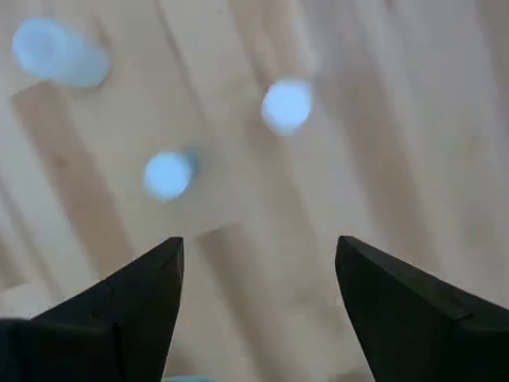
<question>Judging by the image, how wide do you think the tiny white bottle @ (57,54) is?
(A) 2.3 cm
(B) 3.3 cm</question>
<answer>B</answer>
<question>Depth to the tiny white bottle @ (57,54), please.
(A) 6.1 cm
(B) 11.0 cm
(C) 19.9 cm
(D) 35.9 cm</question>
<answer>C</answer>
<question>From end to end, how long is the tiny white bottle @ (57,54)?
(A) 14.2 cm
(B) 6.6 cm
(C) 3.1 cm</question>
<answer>B</answer>
